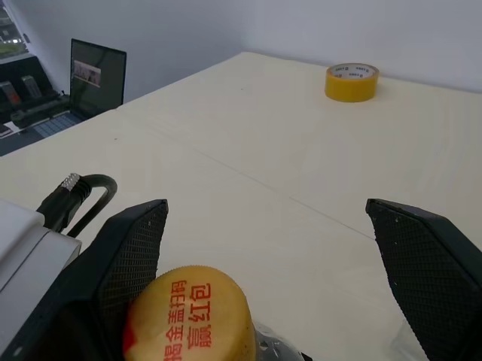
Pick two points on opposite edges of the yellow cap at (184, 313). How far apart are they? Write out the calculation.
True span ≈ 2.8 cm
Endpoints: (128, 313), (250, 313)
Span in the image = 250 − 128 = 122 px
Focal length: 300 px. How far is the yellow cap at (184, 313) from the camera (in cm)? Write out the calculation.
Depth = focal length × true span / span in the image = 300 × 2.8 / 122 = 6.9 cm
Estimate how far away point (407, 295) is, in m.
0.079
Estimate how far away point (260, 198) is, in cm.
34.3
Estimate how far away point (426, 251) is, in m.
0.071
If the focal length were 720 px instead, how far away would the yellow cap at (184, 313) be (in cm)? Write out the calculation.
Depth = focal length × true span / span in the image = 720 × 2.8 / 122 = 16.5 cm
